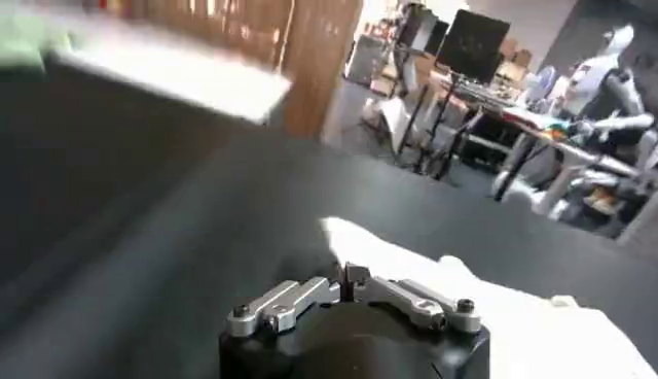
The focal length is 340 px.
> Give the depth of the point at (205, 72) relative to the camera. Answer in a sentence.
Along the camera's viewing axis, the point at (205, 72) is 0.766 metres out.
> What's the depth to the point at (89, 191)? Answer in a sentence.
The distance between the lens and the point at (89, 191) is 0.301 metres.
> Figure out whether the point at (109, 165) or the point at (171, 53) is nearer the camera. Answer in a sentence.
Between the point at (171, 53) and the point at (109, 165), the one that comes first in depth is the point at (109, 165).
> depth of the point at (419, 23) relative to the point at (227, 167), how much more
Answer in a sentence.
Along the optical axis, the point at (419, 23) is offset behind the point at (227, 167) by 2.407 metres.
